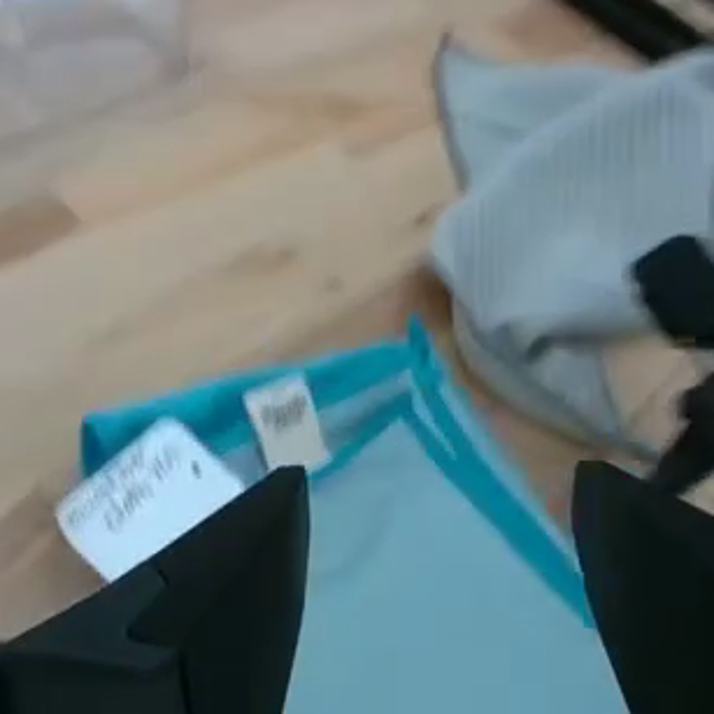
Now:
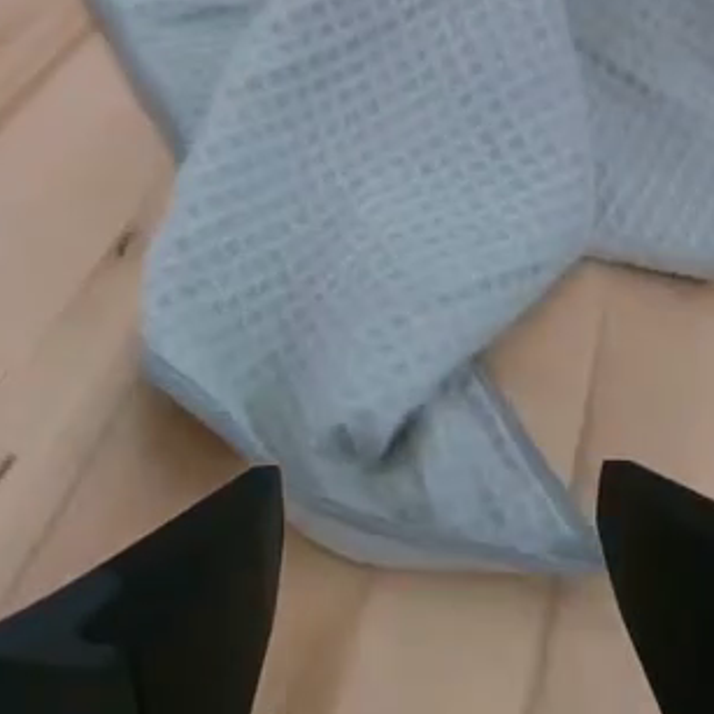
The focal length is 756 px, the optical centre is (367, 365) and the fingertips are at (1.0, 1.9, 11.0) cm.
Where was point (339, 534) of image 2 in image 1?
[497, 376]
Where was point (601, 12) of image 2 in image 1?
out of view
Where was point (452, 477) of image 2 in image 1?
[559, 379]
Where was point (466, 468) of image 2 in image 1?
[567, 378]
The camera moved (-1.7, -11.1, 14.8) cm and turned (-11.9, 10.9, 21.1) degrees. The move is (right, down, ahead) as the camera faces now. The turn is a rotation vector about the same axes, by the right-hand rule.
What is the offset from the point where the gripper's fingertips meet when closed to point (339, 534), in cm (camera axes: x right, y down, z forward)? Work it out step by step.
Match in image 1: (497, 376)
Lens distortion: small
Corrected for the turn = (497, 376) rotated by (11.9, -10.9, -21.1) degrees = (322, 199)
Shift in y = 199 − 534 = -335 px
Pixels from centre = 199 − 365 = -166 px
Depth = (focal length × move down − pixels from centre × move ahead) ÷ shift = (756 × (-11.1) − (-166) × 14.8) ÷ (-335) = (-8391.6 − (-2456.8)) ÷ (-335) = -5934.8 ÷ (-335) = 17.7 cm
Right of the camera = (x − centre x) × depth ÷ focal length = (339 − 367) × 17.7 ÷ 756 = -0.7 cm
Down from the camera = (y − centre y) × depth ÷ focal length = (534 − 365) × 17.7 ÷ 756 = 4.0 cm
From the fingertips = (right, down, depth) − fingertips = (-0.7, 4.0, 17.7) − (1.0, 1.9, 11.0) = (-1.7, 2.1, 6.7) cm
Is that point where the fingertips would close? no
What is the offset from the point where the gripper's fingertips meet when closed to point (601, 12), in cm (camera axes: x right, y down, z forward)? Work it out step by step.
Match in image 1: out of view, so can't triangulate
Depth ≈ 25.5 cm
Right of the camera = (x − centre x) × depth ÷ focal length = (601 − 367) × 25.5 ÷ 756 = 7.9 cm
Down from the camera = (y − centre y) × depth ÷ focal length = (12 − 365) × 25.5 ÷ 756 = -11.9 cm
From the fingertips = (right, down, depth) − fingertips = (7.9, -11.9, 25.5) − (1.0, 1.9, 11.0) = (6.9, -13.8, 14.5) cm
Is that point where the fingertips would close? no
